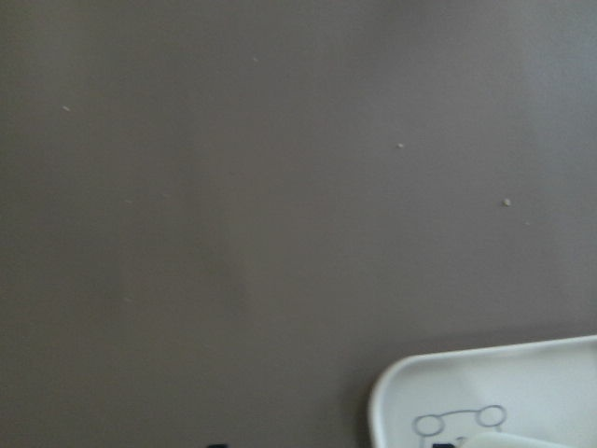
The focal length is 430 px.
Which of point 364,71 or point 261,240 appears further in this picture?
point 364,71

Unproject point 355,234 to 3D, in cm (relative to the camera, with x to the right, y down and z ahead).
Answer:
(3.5, 0.5, 27.0)

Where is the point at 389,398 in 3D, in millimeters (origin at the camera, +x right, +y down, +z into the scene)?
(53, 101, 255)

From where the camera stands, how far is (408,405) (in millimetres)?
256

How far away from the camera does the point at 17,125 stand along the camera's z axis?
246 millimetres

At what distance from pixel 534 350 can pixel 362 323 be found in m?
0.114

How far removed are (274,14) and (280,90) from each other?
0.053 m

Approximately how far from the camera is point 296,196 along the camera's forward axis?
267 millimetres

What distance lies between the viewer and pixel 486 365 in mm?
268

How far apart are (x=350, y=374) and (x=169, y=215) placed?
0.462ft

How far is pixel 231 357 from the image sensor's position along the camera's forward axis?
9.67 inches

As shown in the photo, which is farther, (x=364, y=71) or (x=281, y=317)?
(x=364, y=71)

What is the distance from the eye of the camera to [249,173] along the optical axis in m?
0.264

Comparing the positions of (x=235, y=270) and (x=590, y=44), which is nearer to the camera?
(x=235, y=270)

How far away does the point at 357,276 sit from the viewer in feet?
0.870

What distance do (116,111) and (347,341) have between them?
193 mm

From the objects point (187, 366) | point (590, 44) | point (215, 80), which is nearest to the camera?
point (187, 366)

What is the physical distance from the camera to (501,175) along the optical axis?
29.3cm

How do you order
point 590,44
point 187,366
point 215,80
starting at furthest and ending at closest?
point 590,44 > point 215,80 > point 187,366

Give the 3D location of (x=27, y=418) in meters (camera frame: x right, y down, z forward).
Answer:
(-0.141, 0.100, 0.225)

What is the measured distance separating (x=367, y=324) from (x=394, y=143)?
117mm

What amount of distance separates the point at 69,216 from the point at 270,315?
0.414ft

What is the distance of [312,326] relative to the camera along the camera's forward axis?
256mm
